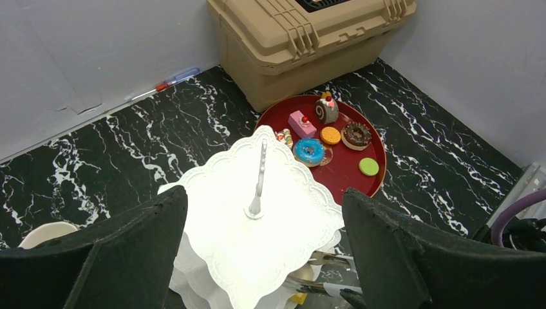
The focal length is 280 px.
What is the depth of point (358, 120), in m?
0.685
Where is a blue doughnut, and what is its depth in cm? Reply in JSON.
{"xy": [308, 148], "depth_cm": 61.1}
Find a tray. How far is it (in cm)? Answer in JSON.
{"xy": [338, 175], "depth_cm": 61.1}
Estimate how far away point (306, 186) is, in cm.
30.7
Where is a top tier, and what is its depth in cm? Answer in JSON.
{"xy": [253, 250], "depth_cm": 26.8}
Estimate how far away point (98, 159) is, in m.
0.570
